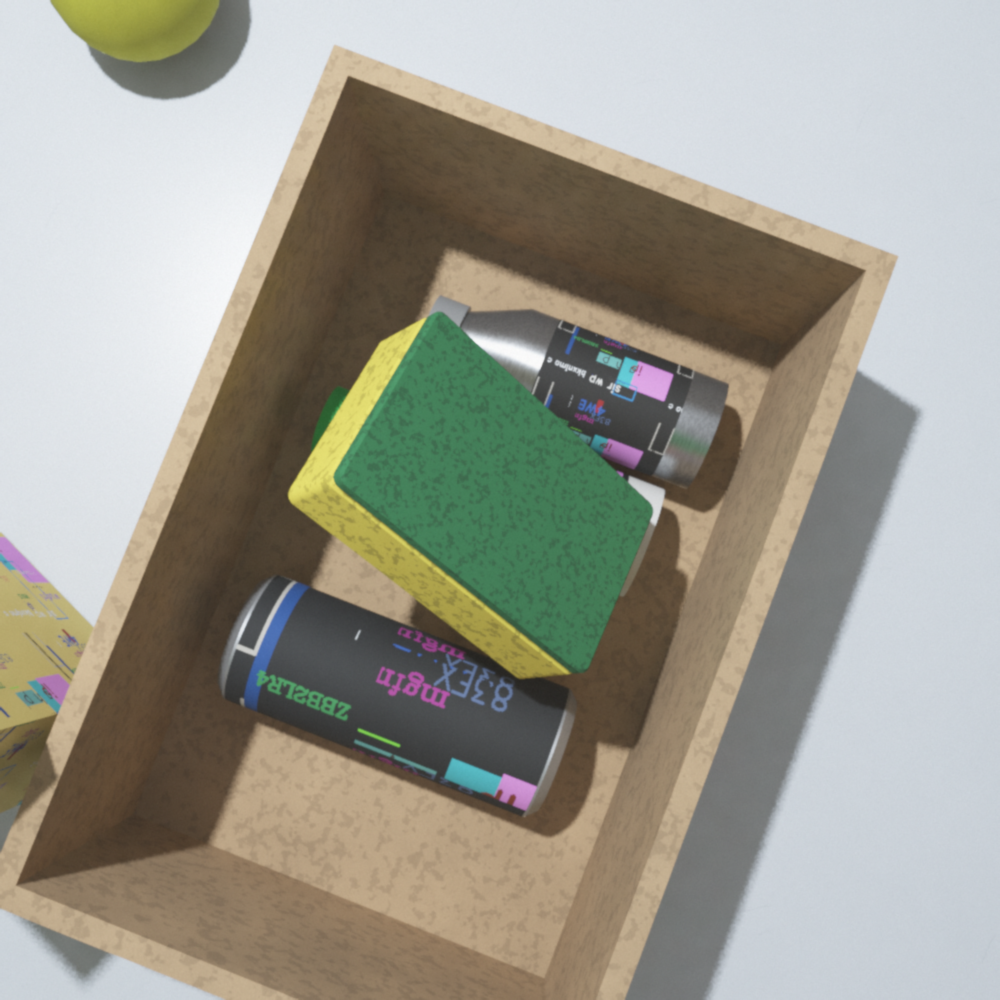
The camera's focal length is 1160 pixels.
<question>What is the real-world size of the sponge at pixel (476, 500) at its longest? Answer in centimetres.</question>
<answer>It's about 11.5 cm long.</answer>
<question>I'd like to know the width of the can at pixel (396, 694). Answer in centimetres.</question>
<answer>About 5.1 cm, judging by the image.</answer>
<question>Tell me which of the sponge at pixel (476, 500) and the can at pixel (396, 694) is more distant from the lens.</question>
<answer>The can is deeper.</answer>
